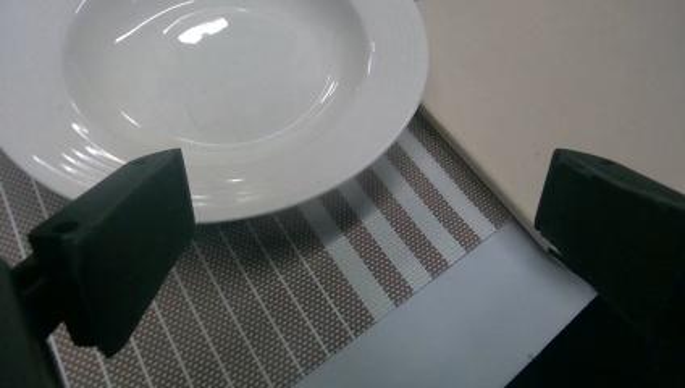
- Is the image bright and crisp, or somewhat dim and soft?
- Somewhat dim and soft
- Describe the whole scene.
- A glossy white dish with a wide rim rests on a brown and white striped placemat. A flat beige board or panel lies to the right, and part of a pale surface shows below the placemat. Dark gripper fingers reach in from the left and right sides.
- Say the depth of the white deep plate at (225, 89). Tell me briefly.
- 19.3 cm, roughly.
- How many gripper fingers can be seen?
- Two
